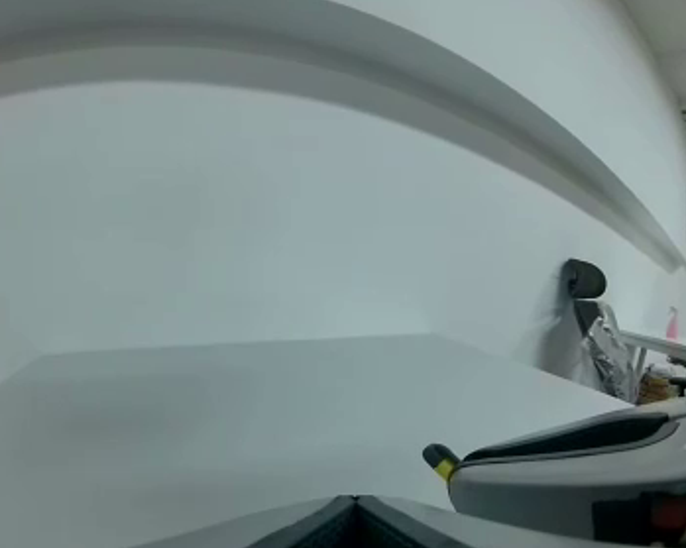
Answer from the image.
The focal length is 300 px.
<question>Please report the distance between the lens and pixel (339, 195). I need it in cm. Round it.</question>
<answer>Roughly 69cm.</answer>
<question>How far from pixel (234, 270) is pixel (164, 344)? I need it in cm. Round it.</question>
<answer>Roughly 22cm.</answer>
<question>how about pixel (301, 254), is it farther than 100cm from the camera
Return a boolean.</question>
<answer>False</answer>
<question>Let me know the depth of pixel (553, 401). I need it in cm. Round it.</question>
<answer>Roughly 39cm.</answer>
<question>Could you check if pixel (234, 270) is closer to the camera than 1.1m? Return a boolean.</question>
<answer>True</answer>
